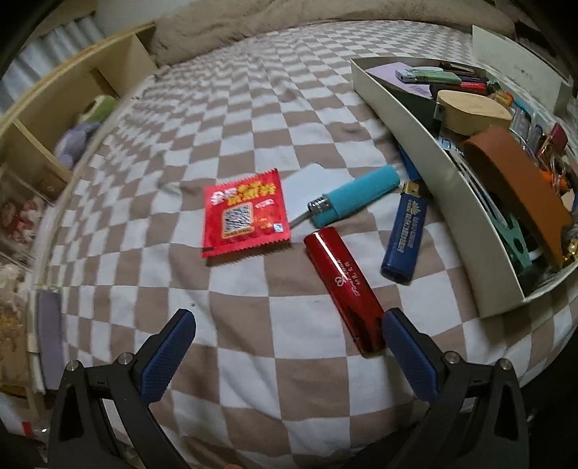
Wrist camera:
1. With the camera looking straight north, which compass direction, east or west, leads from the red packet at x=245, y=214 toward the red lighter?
east
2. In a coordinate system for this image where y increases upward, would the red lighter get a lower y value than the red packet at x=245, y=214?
yes
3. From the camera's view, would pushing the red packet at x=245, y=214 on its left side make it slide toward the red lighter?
yes
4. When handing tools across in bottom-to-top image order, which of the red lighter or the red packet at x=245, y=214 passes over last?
the red packet
